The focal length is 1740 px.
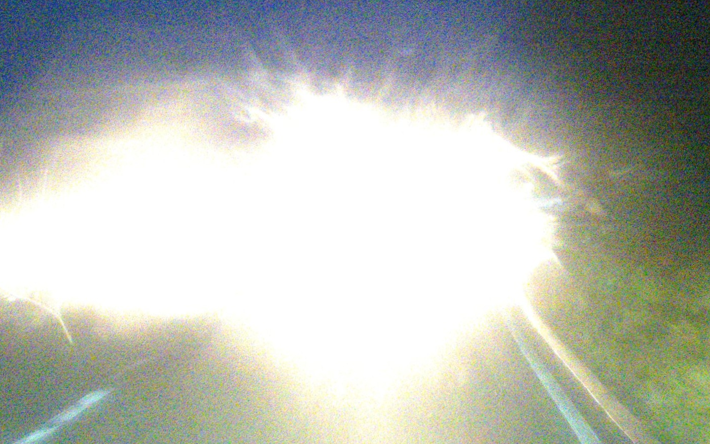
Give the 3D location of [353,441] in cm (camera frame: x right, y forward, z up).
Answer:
(-1, 1057, -133)

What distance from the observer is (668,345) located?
14.2m

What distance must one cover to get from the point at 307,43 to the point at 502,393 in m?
40.3

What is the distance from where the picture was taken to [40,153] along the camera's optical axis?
2552cm

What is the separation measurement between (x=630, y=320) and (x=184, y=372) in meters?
5.40

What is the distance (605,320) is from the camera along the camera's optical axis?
59.1ft

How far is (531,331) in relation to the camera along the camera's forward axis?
1949 centimetres

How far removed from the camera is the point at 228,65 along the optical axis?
52.9 metres

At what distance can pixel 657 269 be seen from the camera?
21267 mm

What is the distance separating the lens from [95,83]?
2539cm

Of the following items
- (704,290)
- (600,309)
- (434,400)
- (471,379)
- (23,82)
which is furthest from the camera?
(23,82)

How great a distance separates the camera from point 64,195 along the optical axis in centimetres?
2553

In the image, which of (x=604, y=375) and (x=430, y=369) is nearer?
(x=604, y=375)

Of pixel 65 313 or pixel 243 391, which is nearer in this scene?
pixel 243 391

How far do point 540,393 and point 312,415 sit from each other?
7.56 ft

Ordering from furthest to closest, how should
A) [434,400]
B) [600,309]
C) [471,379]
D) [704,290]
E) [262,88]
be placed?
[262,88] → [600,309] → [704,290] → [471,379] → [434,400]

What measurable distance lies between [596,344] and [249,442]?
19.6 feet

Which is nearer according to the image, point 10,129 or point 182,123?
point 10,129

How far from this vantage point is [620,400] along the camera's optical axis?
1305 cm

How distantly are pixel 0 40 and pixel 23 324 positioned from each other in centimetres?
410

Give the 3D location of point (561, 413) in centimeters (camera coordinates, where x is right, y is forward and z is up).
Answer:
(142, 1197, -131)

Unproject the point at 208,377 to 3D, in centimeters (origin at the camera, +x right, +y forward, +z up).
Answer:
(-118, 1406, -125)

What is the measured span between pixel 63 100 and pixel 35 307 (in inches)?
119
